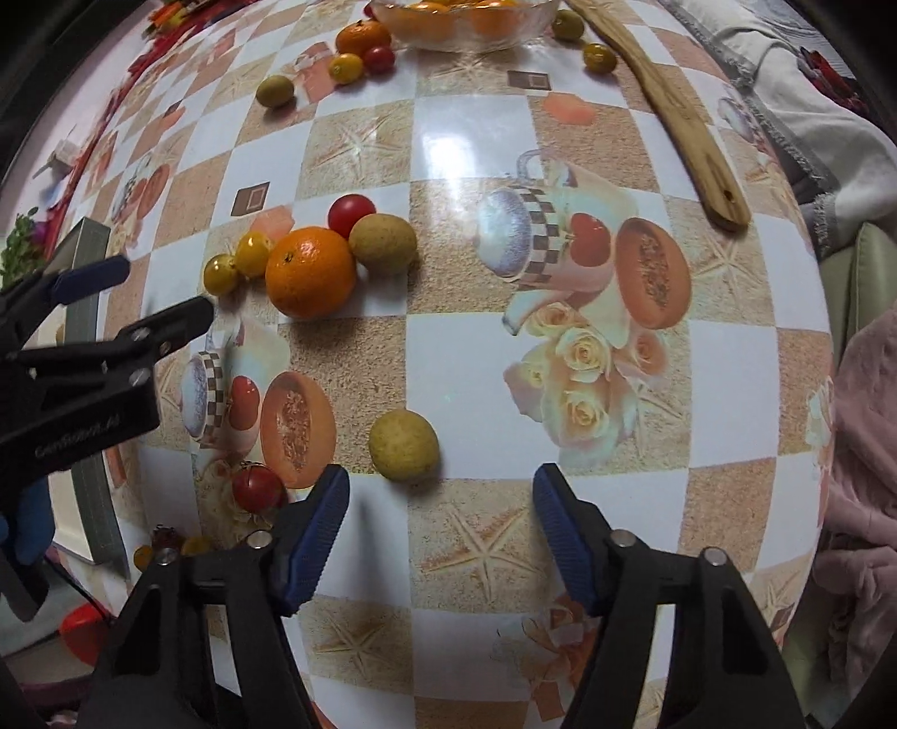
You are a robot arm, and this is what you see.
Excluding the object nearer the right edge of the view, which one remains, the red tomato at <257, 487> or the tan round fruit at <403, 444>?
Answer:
The red tomato.
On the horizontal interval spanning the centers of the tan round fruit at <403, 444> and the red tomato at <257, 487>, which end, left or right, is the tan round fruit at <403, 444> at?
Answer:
Right.
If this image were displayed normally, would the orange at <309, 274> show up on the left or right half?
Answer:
Left.
